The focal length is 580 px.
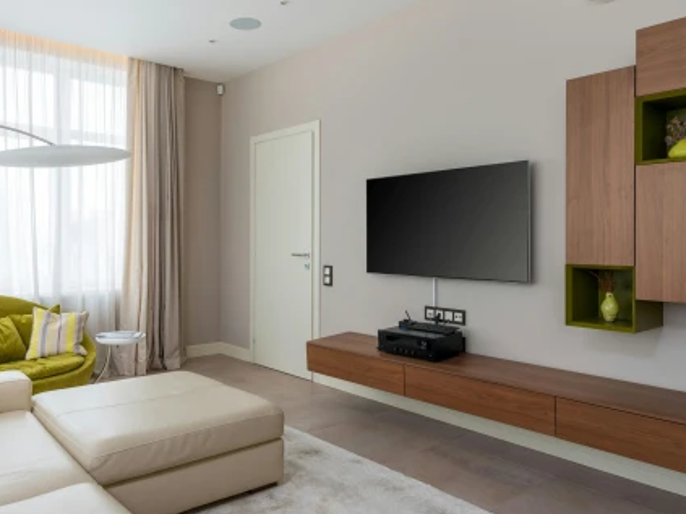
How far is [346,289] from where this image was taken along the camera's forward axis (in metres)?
4.66

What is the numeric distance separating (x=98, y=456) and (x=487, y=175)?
267 cm

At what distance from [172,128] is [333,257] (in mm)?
2067

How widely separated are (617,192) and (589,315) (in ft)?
2.32

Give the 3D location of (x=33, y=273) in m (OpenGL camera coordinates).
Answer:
(-2.54, -0.13, -4.45)

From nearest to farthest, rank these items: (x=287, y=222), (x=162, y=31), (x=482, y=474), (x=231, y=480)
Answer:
(x=231, y=480) → (x=482, y=474) → (x=162, y=31) → (x=287, y=222)

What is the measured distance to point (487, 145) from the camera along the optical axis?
3.73 meters

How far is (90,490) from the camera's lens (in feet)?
6.13

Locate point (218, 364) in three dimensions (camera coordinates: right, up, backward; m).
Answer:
(-1.23, -1.04, -5.51)

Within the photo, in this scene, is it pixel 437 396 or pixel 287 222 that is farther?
pixel 287 222

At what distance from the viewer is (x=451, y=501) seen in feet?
9.06

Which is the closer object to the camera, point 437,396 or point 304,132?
point 437,396

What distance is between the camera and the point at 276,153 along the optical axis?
208 inches

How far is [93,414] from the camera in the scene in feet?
8.21

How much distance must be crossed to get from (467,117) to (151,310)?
327 centimetres

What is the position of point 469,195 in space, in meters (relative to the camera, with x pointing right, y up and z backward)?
(0.77, 0.39, -3.73)

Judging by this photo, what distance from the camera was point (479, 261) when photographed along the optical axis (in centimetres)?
369

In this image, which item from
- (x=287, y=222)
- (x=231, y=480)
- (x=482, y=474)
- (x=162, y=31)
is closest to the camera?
(x=231, y=480)

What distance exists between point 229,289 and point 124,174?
1.61 m

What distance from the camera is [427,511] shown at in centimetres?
266

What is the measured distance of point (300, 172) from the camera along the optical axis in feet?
16.5

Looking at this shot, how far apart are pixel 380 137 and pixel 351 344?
5.12ft

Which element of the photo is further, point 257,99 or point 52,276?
point 257,99
